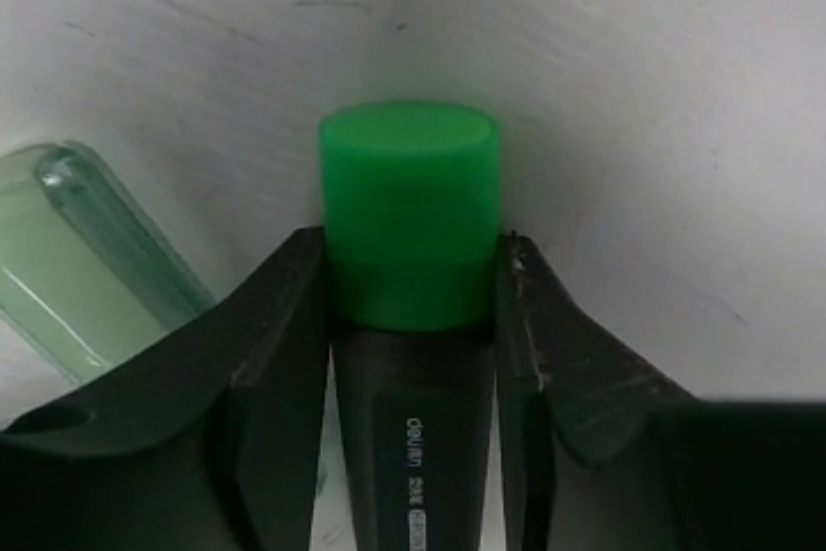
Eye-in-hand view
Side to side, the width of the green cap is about 25 millimeters.
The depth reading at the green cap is 122 millimeters.
